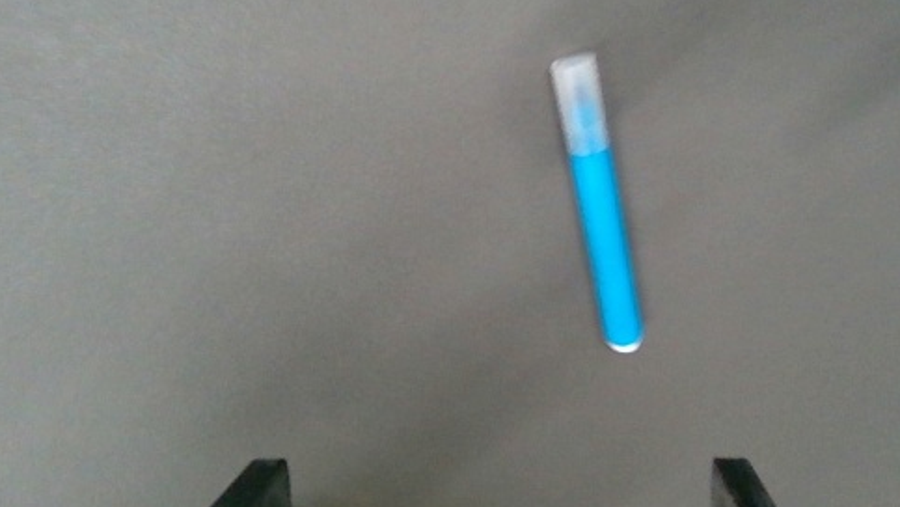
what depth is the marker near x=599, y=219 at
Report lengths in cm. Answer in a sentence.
The z-distance from the camera to the marker near x=599, y=219 is 29.1 centimeters.
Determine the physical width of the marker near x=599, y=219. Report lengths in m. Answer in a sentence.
The marker near x=599, y=219 is approximately 0.018 meters in width.
